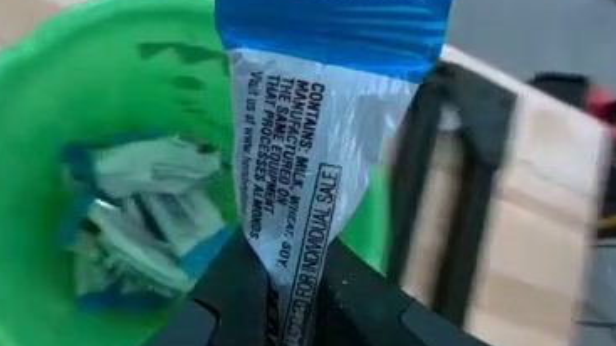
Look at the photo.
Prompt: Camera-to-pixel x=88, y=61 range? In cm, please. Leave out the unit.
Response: 21.6

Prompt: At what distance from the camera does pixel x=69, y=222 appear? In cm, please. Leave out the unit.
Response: 27.5

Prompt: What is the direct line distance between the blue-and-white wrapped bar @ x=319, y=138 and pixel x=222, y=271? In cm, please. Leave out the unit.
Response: 2.6

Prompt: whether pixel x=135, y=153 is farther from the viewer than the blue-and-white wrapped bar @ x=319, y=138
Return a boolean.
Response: True

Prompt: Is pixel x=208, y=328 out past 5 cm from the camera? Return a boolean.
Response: True

